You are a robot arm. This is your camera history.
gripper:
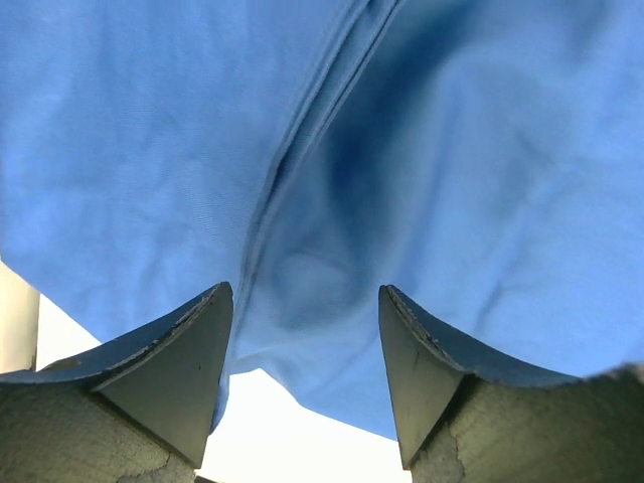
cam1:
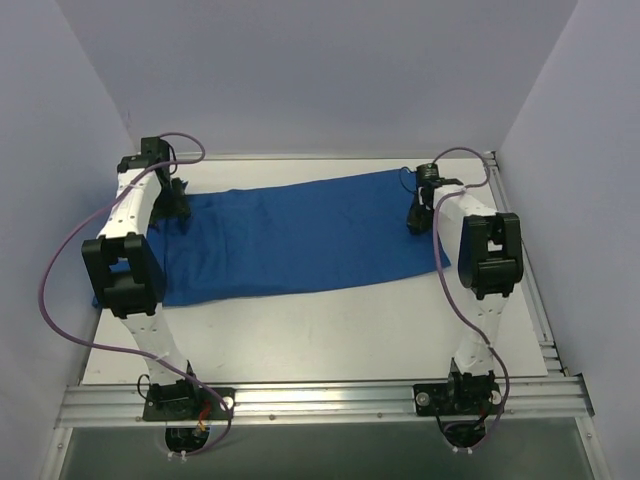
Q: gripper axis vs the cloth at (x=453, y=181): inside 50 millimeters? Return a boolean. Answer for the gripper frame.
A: False
